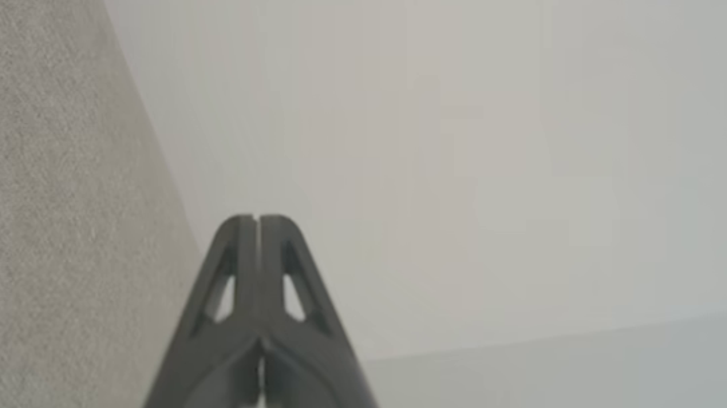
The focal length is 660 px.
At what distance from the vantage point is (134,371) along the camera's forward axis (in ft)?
1.00

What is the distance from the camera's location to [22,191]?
0.777 feet

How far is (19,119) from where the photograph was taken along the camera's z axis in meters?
0.24

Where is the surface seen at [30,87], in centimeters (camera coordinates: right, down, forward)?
(-13.7, -4.7, 25.3)

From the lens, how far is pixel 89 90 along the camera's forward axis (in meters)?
0.30

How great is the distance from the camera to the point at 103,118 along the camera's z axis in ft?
1.03

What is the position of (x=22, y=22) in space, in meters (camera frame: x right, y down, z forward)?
(-0.144, -0.076, 0.255)

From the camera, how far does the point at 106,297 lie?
0.949 feet

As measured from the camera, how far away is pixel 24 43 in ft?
0.83

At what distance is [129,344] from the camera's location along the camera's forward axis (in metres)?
0.30

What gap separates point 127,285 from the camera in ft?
1.02

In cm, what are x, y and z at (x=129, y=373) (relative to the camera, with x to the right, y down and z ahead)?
(-10.7, 7.8, 29.9)
